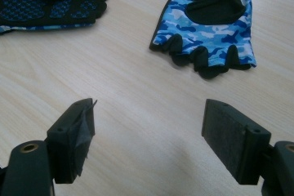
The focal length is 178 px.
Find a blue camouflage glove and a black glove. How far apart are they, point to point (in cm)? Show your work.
Blue camouflage glove: pixel (208, 37), depth ~ 16.2 cm
Black glove: pixel (41, 12), depth ~ 17.8 cm
Offset across the image ~ 16.5 cm
Depth offset = 17.8 - 16.2 = 1.6 cm
Distance = sqrt(offset across the image**2 + depth offset**2) = sqrt(16.5**2 + 1.6**2) = 16.6 cm
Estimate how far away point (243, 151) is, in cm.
6.9
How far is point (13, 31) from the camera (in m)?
0.18
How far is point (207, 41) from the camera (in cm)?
16.0
